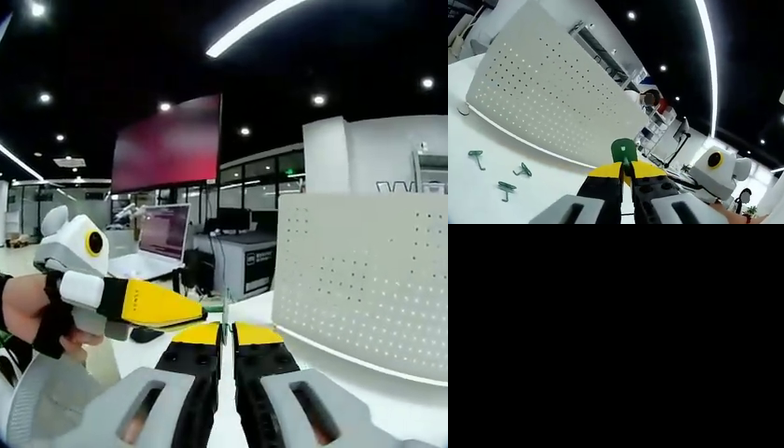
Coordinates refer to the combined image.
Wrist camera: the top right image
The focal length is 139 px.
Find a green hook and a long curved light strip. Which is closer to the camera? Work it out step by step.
Green hook: pixel (623, 149), depth ≈ 12.4 cm
Long curved light strip: pixel (704, 22), depth ≈ 134.7 cm
Depths: 12.4 < 134.7
Answer: green hook
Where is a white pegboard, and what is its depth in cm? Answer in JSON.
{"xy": [548, 94], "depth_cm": 37.6}
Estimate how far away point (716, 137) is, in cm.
505.9
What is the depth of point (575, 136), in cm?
48.5
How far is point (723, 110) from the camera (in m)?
3.455
